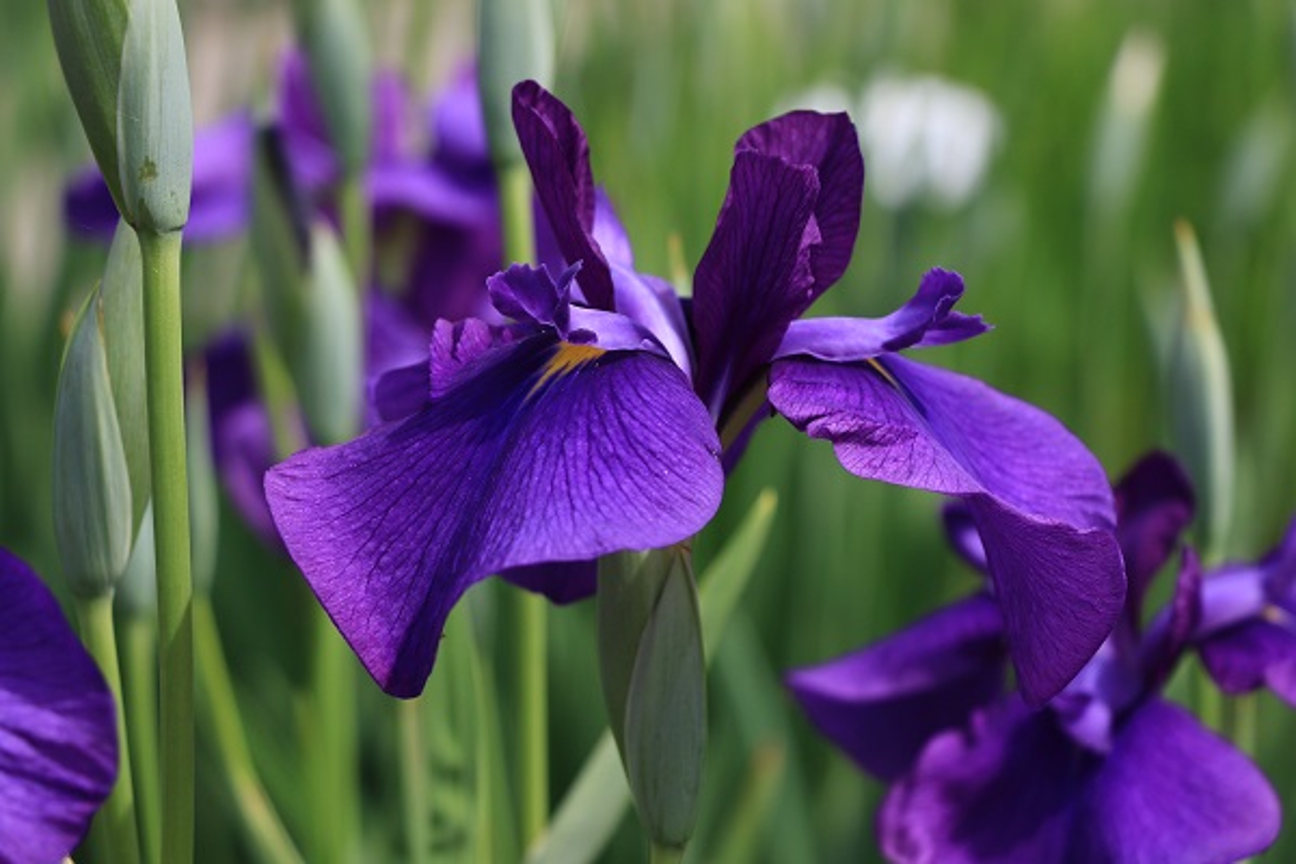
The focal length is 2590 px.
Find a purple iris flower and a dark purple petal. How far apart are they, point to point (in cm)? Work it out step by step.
Purple iris flower: at (668, 407), depth: about 36.4 cm
Dark purple petal: at (495, 491), depth: about 35.3 cm
Offset in the image plane: about 2.6 cm
Depth offset = 36.4 - 35.3 = 1.1 cm
Straight-line distance = sqrt(offset in the image plane^2 + depth offset^2) = sqrt(2.6^2 + 1.1^2) = 2.8 cm
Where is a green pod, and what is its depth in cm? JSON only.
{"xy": [1204, 400], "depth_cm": 47.0}
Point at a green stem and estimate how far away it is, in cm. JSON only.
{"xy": [523, 603], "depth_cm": 44.6}
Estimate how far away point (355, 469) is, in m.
0.361
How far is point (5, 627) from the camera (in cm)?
34.7
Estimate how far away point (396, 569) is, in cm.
34.9
